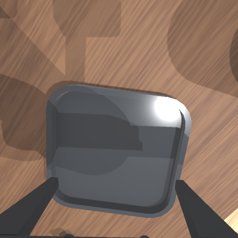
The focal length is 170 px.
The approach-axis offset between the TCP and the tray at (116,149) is 5 cm.
